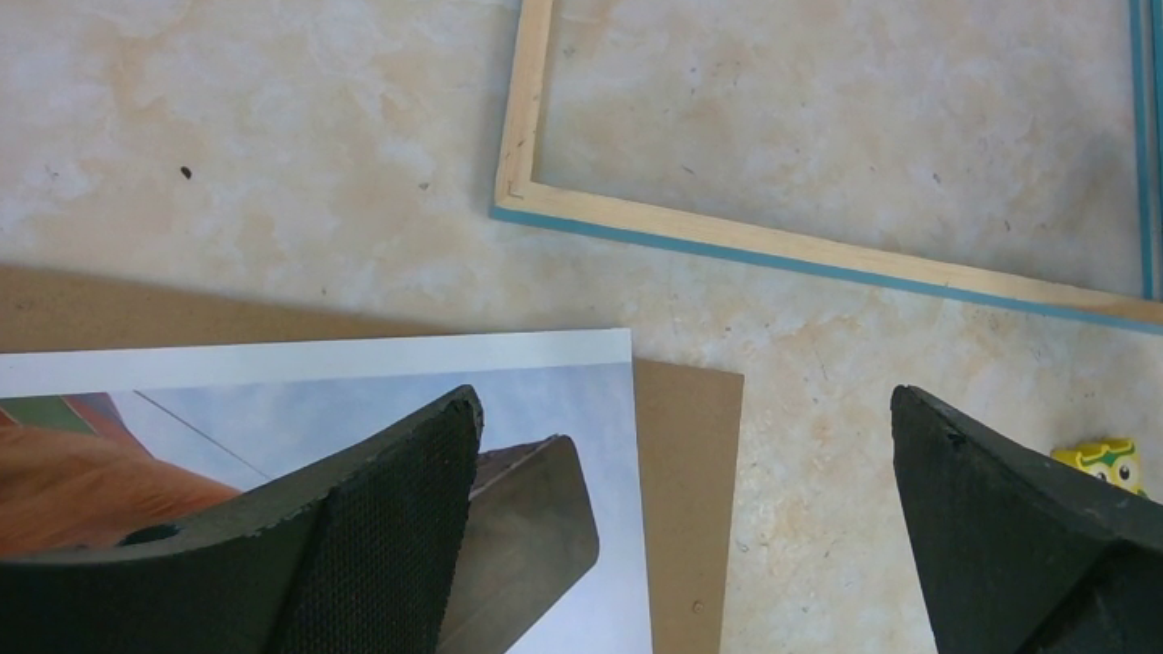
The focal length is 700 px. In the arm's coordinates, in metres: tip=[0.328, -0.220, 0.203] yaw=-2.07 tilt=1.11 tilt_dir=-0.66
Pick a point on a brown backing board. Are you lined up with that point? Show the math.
Brown backing board: pixel (58, 310)
Going straight down, the gripper lands at: (561, 439)
Offset right in the image: about -0.194 m
Offset up in the image: about 0.045 m
Image right, in the arm's axes = (cos(yaw), sin(yaw)) = (cos(-2.07), sin(-2.07)) = (-0.479, -0.878)
Image up, in the arm's axes = (-sin(yaw), cos(yaw)) = (0.878, -0.479)
Move = offset right * image right + offset up * image up = -0.194 * (-0.479, -0.878) + 0.045 * (0.878, -0.479) = (0.132, 0.149) m
Target = tip + move = (0.328, -0.220) + (0.132, 0.149) = (0.460, -0.071) m
Distance to move = sqrt(0.132^2 + 0.149^2) = 0.199 m
Lined up (within 0.02 m)? 0.199 >= 0.02, so no
